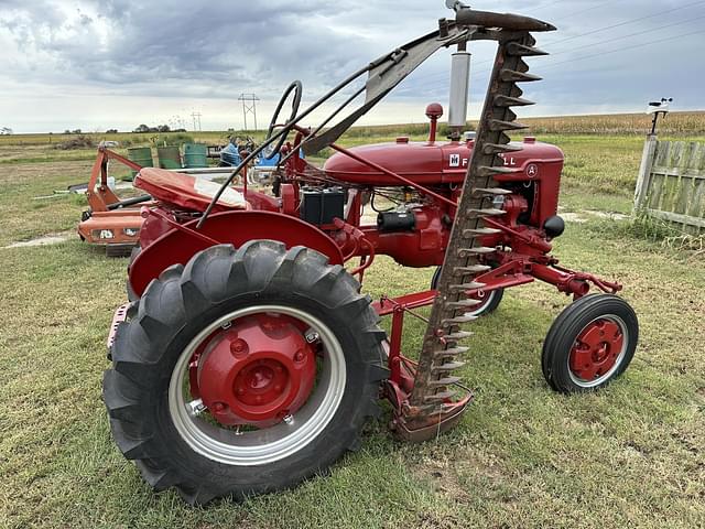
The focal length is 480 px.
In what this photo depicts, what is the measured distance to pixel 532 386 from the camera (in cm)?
306

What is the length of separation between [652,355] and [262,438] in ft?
9.39

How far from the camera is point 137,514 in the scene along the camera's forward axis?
207 cm

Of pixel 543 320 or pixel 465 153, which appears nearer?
pixel 465 153

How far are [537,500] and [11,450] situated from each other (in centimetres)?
258

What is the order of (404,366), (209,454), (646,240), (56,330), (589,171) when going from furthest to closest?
(589,171) → (646,240) → (56,330) → (404,366) → (209,454)

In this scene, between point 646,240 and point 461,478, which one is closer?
point 461,478

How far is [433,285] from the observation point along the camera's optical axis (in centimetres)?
421

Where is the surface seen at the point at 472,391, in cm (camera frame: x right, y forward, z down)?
(69, 279, 74)

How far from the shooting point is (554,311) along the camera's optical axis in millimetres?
4309

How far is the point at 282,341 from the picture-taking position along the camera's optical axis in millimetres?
2156

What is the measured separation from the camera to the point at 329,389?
88.7 inches

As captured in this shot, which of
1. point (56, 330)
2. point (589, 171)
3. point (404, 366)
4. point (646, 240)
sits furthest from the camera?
point (589, 171)

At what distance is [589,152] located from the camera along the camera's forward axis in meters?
17.4

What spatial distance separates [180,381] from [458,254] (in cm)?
133

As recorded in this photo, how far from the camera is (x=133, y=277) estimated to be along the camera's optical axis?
2.52 metres

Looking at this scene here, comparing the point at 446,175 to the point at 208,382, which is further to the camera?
the point at 446,175

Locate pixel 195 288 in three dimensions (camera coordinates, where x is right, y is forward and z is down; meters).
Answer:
(-0.61, 1.86, 0.09)

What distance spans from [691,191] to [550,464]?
18.6 ft

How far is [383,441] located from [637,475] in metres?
1.21

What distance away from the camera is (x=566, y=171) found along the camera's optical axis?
41.5ft

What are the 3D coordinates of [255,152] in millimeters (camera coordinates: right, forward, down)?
(-403, 2000, -462)

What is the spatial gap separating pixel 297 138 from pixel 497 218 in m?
1.50
